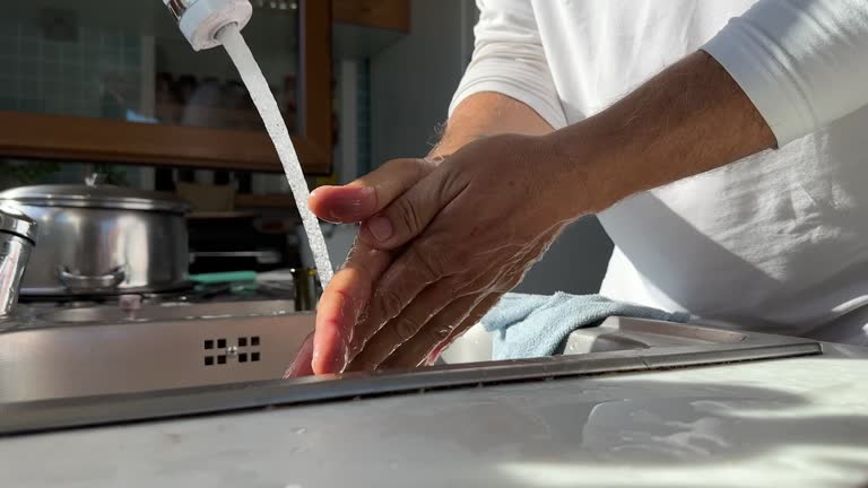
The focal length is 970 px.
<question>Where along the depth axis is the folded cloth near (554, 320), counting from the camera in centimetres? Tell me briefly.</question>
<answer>Depth: 80.4 centimetres.</answer>
